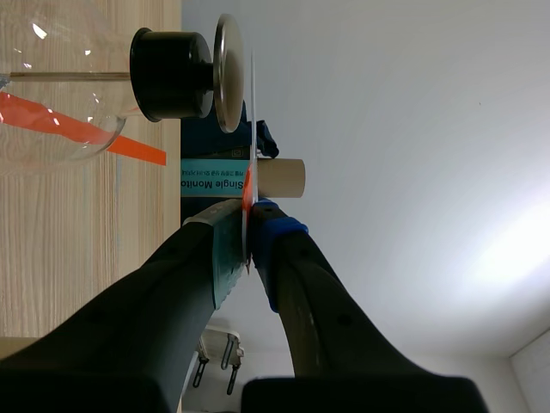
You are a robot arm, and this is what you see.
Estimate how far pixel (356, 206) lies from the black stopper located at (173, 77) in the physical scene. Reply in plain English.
Roughly 135.6cm.

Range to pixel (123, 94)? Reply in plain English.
Looks like 14.5cm.

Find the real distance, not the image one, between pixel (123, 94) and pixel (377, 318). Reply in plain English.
Around 227.3cm.

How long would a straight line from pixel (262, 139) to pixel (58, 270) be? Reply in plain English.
About 44.2cm.

